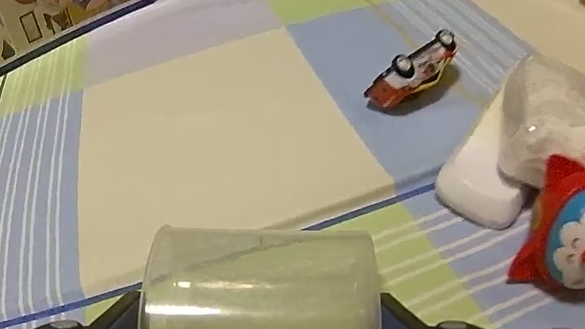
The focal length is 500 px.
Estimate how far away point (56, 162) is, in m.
0.269
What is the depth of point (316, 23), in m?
0.338
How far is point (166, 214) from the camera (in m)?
0.229
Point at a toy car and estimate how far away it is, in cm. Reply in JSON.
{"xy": [416, 70], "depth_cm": 24.1}
